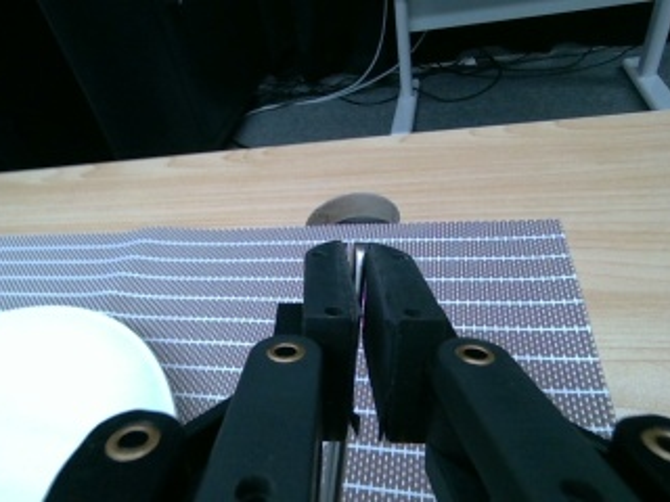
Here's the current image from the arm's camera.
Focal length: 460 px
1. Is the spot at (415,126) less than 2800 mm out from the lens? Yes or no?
Yes
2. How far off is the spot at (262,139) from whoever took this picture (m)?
1.651 m
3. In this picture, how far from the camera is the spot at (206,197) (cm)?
28.5 cm
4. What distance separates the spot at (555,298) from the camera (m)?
0.183 m
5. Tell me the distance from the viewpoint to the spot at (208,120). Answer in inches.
56.9 in
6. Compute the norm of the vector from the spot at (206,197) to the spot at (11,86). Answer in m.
1.270 m
